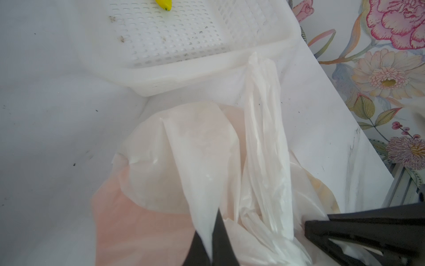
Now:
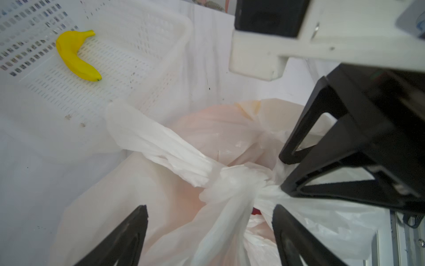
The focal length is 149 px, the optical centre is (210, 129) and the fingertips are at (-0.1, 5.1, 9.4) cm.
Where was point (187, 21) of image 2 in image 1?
[296, 30]
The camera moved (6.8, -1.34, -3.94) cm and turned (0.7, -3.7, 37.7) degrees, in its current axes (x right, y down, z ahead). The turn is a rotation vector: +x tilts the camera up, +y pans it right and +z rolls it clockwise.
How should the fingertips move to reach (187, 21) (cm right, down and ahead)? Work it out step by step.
Match in image 1: (296, 30)
Lens distortion: small, but non-square pixels can throw off triangulation
Depth by eye: about 24.7 cm
Right of the camera: about -3.9 cm
Down from the camera: about -16.7 cm
From the fingertips = (right, down, depth) - fingertips = (-3.9, -16.7, 24.7) - (-0.1, 5.1, 9.4) = (-3.8, -21.8, 15.3) cm
Is that point where the fingertips would close? no
